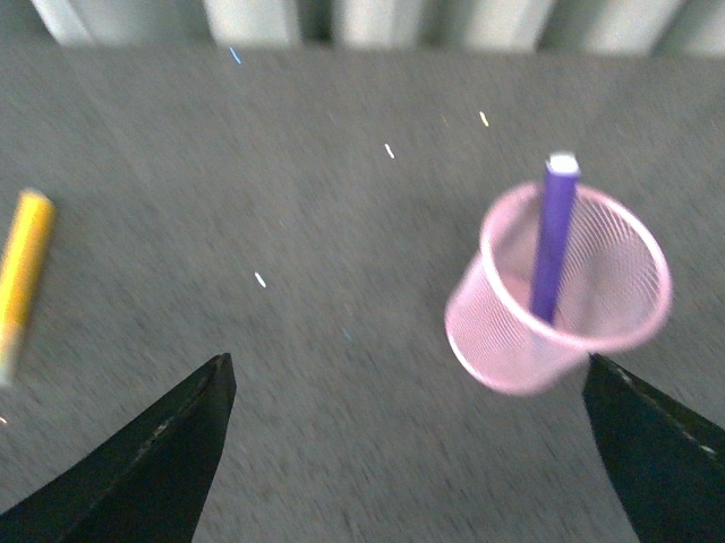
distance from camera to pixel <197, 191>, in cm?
Roughly 33.7 cm.
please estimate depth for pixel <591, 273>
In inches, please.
Roughly 9.6 in.
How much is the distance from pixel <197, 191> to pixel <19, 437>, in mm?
Roughly 189 mm.
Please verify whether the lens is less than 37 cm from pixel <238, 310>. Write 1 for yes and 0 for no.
1
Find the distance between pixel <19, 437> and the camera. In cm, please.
Roughly 24.5 cm.
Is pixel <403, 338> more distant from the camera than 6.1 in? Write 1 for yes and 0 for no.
1
